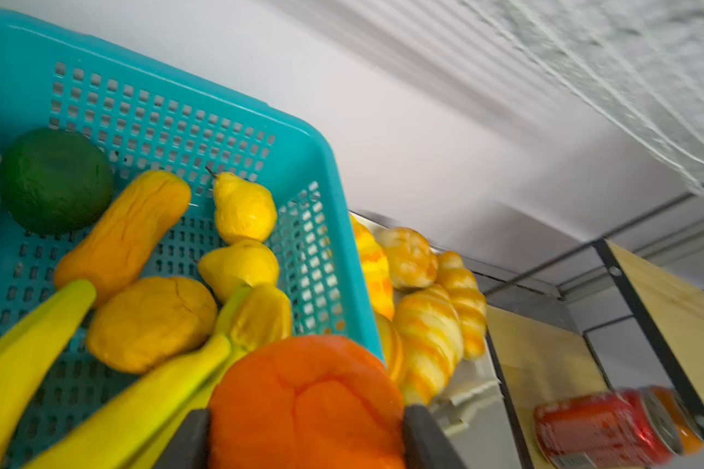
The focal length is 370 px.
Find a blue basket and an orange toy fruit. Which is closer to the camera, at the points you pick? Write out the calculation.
Blue basket: pixel (132, 63), depth ≈ 25.8 cm
Orange toy fruit: pixel (308, 439), depth ≈ 7.1 cm
Comparison: 7.1 < 25.8
Answer: orange toy fruit
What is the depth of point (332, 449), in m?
0.070
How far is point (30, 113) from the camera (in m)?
0.257
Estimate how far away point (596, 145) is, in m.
0.439
